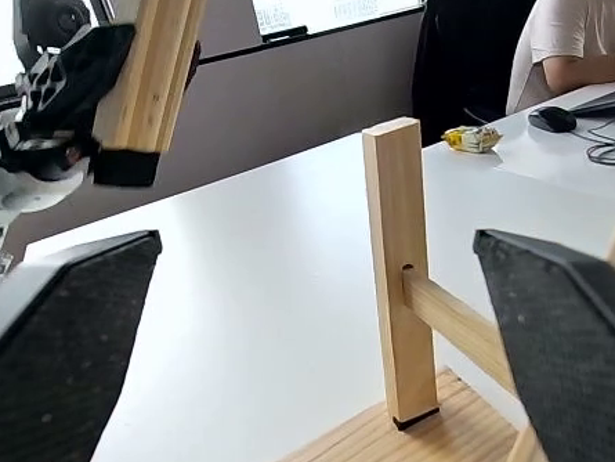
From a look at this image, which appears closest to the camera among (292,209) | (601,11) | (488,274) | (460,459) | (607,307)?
(607,307)

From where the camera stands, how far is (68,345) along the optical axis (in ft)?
0.229

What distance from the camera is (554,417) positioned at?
0.228 ft

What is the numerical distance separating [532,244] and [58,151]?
27.9 cm

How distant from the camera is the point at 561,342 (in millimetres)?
67

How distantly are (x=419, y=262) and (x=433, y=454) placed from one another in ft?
0.443

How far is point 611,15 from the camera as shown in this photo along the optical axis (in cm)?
101.1

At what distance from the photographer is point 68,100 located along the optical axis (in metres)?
0.253

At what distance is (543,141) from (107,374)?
33.77 inches

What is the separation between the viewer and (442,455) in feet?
0.933

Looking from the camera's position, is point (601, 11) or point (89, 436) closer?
point (89, 436)

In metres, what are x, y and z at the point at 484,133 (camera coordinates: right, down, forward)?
(0.335, -0.184, 0.770)

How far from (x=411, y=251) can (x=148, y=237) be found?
0.192 m

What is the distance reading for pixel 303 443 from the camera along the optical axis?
0.345 meters

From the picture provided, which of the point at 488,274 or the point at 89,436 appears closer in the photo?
the point at 89,436

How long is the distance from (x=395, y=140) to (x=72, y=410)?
201 mm

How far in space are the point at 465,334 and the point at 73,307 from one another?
0.686ft

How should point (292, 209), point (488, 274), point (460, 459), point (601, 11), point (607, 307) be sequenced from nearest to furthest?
1. point (607, 307)
2. point (488, 274)
3. point (460, 459)
4. point (292, 209)
5. point (601, 11)

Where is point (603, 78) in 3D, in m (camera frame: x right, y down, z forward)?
(0.733, -0.379, 0.990)

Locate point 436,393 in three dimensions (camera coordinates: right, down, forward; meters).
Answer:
(0.092, 0.116, 0.299)

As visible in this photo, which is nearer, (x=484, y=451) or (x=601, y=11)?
(x=484, y=451)

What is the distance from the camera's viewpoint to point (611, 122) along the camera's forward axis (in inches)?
30.24

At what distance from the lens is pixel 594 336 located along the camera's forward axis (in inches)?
2.31
